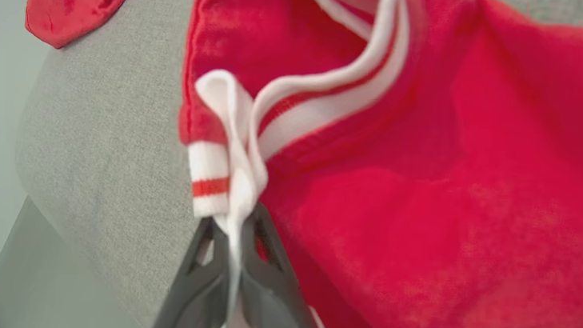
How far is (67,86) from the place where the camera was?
37.7cm

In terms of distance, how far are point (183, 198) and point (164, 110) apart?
0.237 feet

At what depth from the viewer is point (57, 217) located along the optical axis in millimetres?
337

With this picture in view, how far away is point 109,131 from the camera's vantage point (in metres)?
0.307

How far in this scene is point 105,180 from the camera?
0.973ft

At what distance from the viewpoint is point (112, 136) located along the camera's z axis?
0.998 feet

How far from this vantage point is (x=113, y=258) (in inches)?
10.74

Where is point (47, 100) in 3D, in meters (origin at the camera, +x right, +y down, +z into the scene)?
(-0.268, -0.072, 0.400)

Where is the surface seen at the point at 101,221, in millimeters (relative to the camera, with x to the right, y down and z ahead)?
(-148, 45, 289)

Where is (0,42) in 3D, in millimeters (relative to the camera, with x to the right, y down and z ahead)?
(-622, -268, 761)

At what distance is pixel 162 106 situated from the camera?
27.6cm

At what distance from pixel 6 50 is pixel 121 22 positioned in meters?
0.633

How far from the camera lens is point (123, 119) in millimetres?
300

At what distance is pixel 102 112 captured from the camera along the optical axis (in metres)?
0.321

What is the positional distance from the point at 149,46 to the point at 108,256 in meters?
0.169
